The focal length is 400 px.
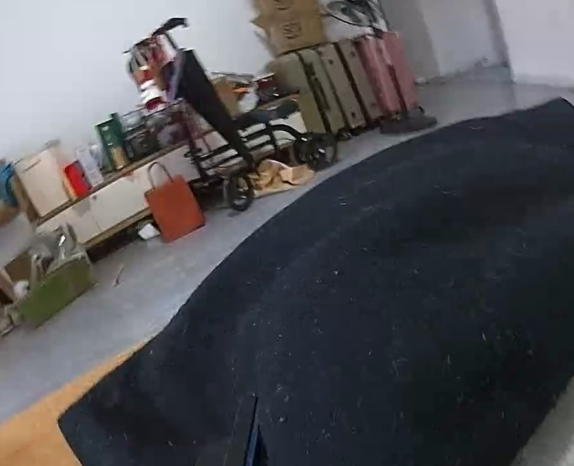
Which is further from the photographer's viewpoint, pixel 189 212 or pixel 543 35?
pixel 543 35

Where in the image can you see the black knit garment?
(397, 304)

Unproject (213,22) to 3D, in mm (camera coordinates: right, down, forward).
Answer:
(-454, -1350, 2246)

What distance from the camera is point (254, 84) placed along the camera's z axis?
2.296 meters

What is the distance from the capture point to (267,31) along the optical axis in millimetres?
2310

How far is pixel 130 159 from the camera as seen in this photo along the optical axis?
2.028m

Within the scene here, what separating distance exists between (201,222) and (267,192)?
345mm

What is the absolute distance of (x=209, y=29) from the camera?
7.357ft

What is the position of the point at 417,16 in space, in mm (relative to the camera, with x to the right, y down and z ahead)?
(1172, -2076, 3198)

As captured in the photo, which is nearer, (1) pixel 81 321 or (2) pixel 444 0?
(1) pixel 81 321

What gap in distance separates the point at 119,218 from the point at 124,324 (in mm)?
848

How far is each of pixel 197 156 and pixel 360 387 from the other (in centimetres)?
187.8

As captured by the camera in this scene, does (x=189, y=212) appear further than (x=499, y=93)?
No

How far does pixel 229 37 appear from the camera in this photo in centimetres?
231.1

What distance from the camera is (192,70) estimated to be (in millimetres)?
1583

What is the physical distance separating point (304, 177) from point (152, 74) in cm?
88.3

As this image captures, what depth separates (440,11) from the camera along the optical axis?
317.9cm

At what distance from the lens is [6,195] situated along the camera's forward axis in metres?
1.665
